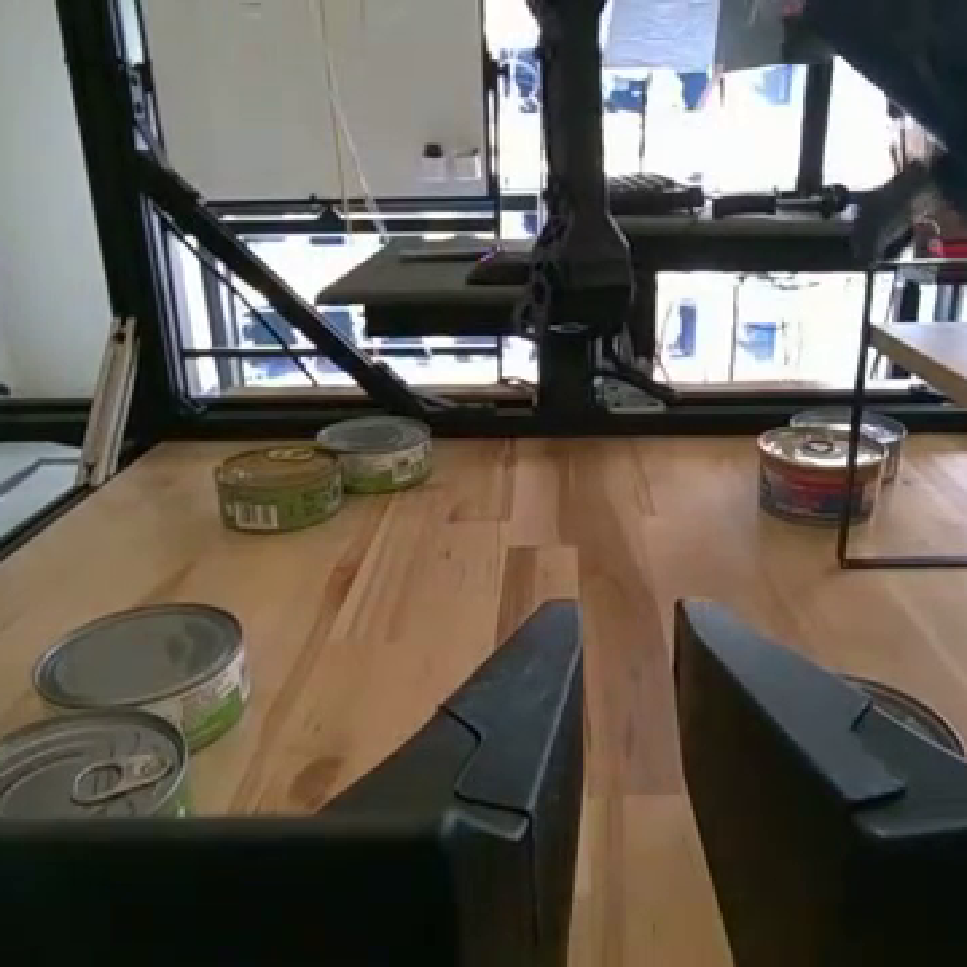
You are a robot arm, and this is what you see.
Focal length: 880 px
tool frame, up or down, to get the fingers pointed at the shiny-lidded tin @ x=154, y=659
down

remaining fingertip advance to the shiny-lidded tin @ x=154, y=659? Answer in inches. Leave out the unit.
9.2

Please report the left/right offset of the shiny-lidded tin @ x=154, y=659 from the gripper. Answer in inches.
left by 7.4

